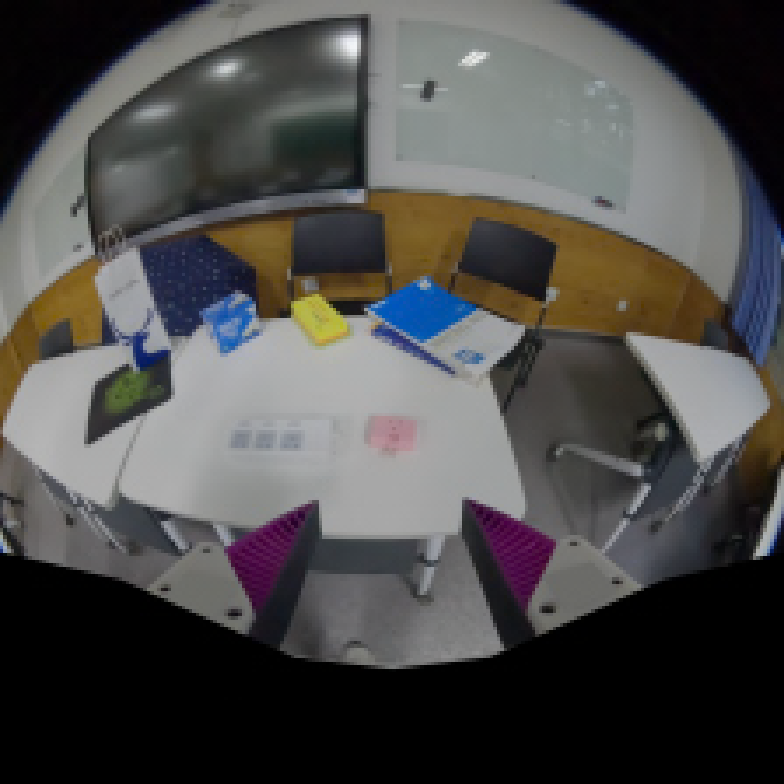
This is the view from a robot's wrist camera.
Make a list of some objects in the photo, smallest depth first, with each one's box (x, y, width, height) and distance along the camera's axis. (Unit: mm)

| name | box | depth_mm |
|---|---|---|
| pink box | [368, 416, 48, 36] | 470 |
| blue and white box | [200, 290, 62, 64] | 587 |
| blue book | [371, 326, 84, 48] | 647 |
| yellow box | [290, 294, 60, 52] | 648 |
| blue book | [368, 276, 108, 67] | 694 |
| black chair | [448, 217, 108, 193] | 1219 |
| black chair | [287, 210, 105, 105] | 1243 |

